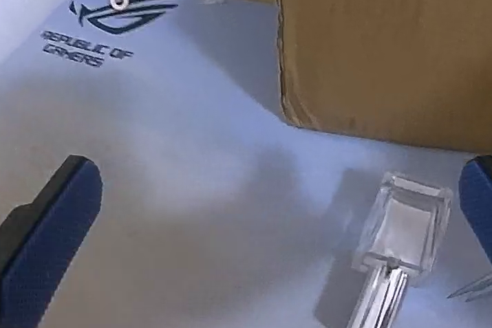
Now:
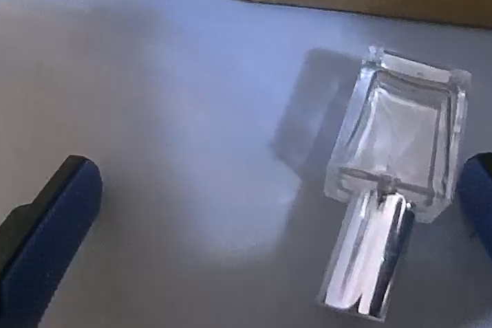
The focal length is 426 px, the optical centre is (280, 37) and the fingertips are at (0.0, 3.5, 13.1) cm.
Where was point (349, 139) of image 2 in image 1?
[370, 233]
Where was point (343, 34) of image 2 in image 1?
[370, 157]
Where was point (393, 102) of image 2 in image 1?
[401, 207]
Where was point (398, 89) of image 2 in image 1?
[405, 199]
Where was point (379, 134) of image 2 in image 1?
[390, 229]
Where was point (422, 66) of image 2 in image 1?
[421, 185]
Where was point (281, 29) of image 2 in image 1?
[325, 150]
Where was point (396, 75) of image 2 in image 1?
[404, 190]
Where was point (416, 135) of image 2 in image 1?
[414, 229]
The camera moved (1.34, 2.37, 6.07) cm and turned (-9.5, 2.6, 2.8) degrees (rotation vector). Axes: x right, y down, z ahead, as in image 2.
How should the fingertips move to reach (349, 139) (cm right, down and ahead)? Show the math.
Match in image 1: (370, 233)
Lens distortion: too large to triangulate
Depth by eye ≈ 11.1 cm
Right of the camera = (x − centre x) × depth / focal length = (349 − 280) × 11.1 / 426 = 1.8 cm
Down from the camera = (y − centre y) × depth / focal length = (139 − 37) × 11.1 / 426 = 2.7 cm
Offset = (right, down, depth) − fingertips = (1.8, 2.7, 11.1) − (0.0, 3.5, 13.1) = (1.8, -0.8, -2.0) cm
Between the fingers? maybe
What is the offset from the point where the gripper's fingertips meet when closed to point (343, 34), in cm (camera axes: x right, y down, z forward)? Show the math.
Match in image 1: (370, 157)
Lens distortion: too large to triangulate
Depth by eye ≈ 15.1 cm
Right of the camera = (x − centre x) × depth / focal length = (343 − 280) × 15.1 / 426 = 2.2 cm
Down from the camera = (y − centre y) × depth / focal length = (34 − 37) × 15.1 / 426 = -0.1 cm
Offset = (right, down, depth) − fingertips = (2.2, -0.1, 15.1) − (0.0, 3.5, 13.1) = (2.2, -3.6, 2.0) cm
Between the fingers? no
